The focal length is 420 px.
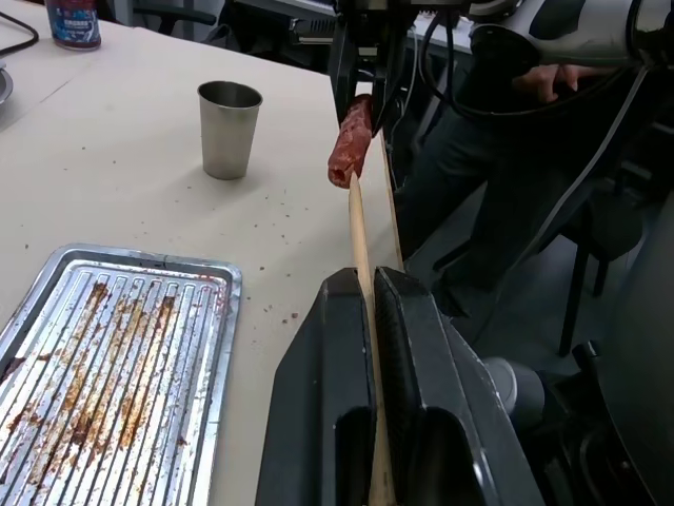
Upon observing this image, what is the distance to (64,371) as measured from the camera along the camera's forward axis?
0.25 metres

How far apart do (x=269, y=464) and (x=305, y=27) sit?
27.6cm

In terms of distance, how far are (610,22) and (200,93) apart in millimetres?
352

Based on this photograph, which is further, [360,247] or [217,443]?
[217,443]

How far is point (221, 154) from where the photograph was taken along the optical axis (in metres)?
0.44

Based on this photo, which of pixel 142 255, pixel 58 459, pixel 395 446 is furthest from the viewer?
pixel 142 255

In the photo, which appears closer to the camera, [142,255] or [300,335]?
[300,335]

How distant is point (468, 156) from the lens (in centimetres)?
89.7

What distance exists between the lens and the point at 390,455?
0.07 metres

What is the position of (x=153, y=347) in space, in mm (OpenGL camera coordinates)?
(-120, -61, -277)

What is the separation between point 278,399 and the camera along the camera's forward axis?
65mm

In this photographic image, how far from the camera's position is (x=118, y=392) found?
251 mm

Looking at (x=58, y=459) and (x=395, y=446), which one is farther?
(x=58, y=459)

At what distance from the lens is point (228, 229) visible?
1.296 feet

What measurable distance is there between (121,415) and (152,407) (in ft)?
0.05

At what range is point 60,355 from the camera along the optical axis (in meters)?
0.26

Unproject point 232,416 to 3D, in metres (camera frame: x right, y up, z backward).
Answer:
(-0.062, -0.098, -0.254)

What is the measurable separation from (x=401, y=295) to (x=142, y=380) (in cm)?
23.6

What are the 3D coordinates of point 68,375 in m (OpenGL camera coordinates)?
(-0.160, -0.073, -0.252)

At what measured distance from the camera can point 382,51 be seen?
0.25 metres

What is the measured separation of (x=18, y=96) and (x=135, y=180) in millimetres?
222

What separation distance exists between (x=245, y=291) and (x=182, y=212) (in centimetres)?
11.8

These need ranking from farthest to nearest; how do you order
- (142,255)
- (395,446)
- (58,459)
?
(142,255), (58,459), (395,446)
